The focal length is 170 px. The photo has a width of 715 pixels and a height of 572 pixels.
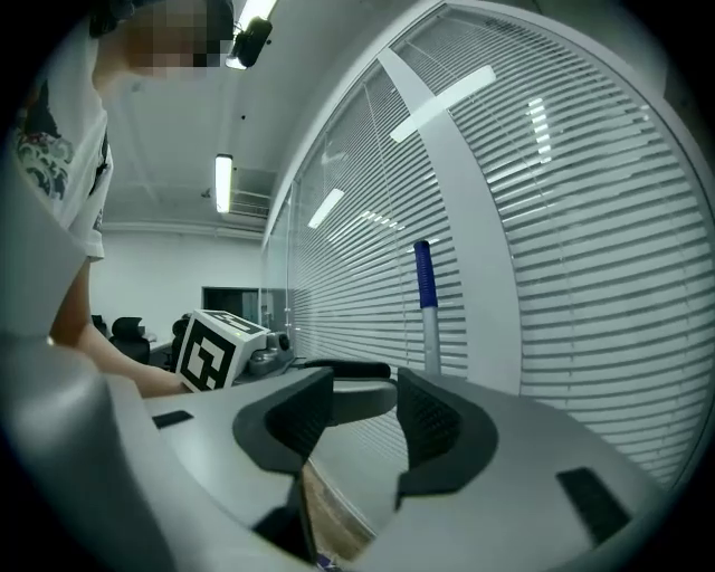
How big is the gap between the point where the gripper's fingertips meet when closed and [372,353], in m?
0.41

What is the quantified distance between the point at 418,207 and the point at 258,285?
13.482ft

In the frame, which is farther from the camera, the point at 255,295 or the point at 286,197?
the point at 255,295

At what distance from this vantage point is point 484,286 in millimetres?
254

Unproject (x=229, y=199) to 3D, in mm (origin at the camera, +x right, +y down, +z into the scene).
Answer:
(-2063, -1321, 2100)

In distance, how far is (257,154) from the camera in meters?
2.21

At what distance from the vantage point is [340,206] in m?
0.70

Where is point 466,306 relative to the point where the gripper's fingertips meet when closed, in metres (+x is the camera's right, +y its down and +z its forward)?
(0.203, -0.009, 0.172)

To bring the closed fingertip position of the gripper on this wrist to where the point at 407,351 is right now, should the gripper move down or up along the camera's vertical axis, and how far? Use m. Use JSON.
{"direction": "down", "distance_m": 0.116}

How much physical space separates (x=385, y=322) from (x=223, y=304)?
4.17 meters

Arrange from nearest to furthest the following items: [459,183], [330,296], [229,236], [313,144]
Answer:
[459,183] → [330,296] → [313,144] → [229,236]

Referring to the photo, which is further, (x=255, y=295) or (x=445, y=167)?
(x=255, y=295)

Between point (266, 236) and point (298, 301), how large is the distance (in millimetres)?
2565

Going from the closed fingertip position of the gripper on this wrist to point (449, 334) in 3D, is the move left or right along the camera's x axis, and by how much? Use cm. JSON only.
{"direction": "right", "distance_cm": 18.8}

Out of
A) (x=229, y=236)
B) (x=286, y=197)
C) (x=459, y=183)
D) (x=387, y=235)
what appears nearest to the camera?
(x=459, y=183)

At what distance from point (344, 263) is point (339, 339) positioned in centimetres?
30.1

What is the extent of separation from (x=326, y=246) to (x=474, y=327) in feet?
2.25

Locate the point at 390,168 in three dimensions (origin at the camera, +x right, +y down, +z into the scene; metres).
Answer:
(0.095, -0.359, 0.462)

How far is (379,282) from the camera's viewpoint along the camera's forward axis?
0.48 m

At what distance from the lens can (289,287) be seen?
1.26 metres

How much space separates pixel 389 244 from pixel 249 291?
4.11 m

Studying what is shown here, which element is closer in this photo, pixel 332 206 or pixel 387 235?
pixel 387 235

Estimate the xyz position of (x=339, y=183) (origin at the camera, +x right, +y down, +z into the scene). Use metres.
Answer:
(-0.100, -0.472, 0.728)

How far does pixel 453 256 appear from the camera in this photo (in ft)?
1.03

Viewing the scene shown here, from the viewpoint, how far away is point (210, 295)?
2.99 m

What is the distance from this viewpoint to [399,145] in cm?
43.4

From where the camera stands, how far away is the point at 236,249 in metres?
3.34
